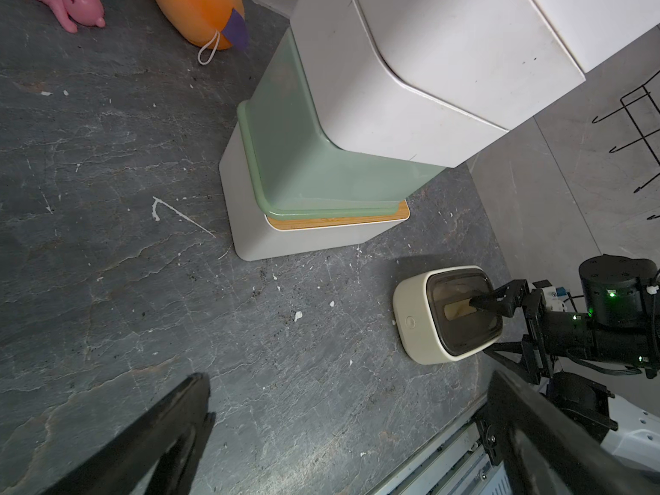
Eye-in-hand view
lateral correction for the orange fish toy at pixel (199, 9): left
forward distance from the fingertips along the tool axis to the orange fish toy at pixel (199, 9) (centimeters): 34.4
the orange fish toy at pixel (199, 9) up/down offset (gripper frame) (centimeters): up: 15.0
